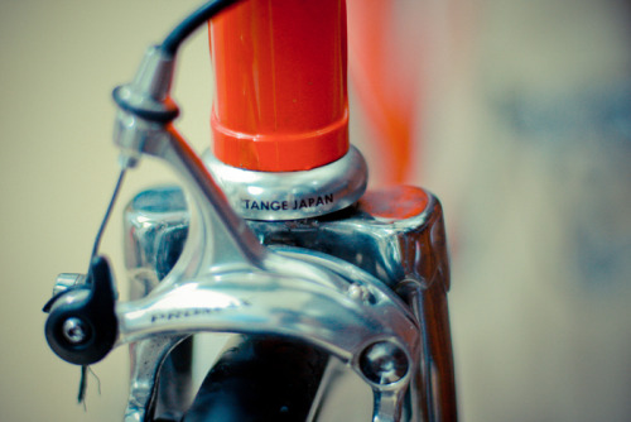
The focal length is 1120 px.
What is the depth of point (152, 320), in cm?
24.7
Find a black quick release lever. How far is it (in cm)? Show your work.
Location: (85, 317)
Opposite edges: (68, 361), (104, 257)
Apparent span = √((104 - 68)² + (361 - 257)²) = 110 px
Actual span ≈ 2.4 cm
Depth = focal length · actual span / apparent span = 1120 · 2.4 / 110 = 24.4 cm
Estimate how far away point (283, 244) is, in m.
0.270
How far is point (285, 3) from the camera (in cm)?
24.9
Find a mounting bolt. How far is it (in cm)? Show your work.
Location: (384, 363)
Opposite edges: (360, 360), (409, 365)
Apparent span = √((409 - 360)² + (365 - 360)²) = 49 px
Actual span ≈ 1.1 cm
Depth = focal length · actual span / apparent span = 1120 · 1.1 / 49 = 25.1 cm
